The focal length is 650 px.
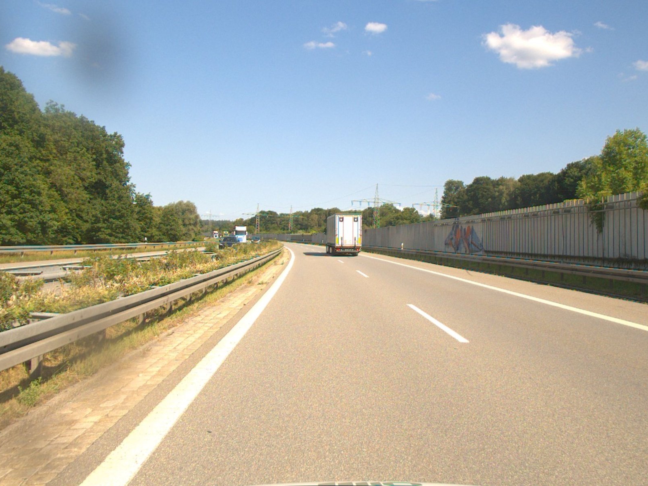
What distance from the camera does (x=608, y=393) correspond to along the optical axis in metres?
6.60

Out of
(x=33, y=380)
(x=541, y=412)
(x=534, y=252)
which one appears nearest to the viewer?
(x=541, y=412)

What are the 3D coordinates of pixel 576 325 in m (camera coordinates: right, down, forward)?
(4.61, 1.43, 11.85)

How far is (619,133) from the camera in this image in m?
29.4

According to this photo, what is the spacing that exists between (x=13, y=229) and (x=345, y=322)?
6098 centimetres

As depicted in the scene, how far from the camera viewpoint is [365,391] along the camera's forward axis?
6686 mm

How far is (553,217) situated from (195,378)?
25752 mm

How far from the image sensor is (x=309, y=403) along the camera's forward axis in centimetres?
616

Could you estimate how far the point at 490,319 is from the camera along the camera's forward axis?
42.1ft

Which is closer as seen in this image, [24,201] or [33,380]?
[33,380]

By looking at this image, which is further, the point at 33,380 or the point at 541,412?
the point at 33,380

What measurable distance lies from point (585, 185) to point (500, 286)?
35.4ft

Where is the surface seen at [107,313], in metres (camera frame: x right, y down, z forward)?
(-2.55, 0.79, 7.76)

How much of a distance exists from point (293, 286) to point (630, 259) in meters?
11.6

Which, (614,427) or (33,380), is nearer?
(614,427)

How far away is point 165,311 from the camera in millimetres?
12350

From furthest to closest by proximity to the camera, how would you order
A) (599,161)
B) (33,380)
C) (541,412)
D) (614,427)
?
(599,161)
(33,380)
(541,412)
(614,427)

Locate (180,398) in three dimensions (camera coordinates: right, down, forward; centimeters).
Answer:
(-140, 144, 640)

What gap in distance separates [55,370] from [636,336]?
852 cm

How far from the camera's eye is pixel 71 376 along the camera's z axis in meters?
6.94

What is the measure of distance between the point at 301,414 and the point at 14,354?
2400 millimetres

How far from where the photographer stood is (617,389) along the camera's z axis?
22.0 ft

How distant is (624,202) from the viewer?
75.4 ft
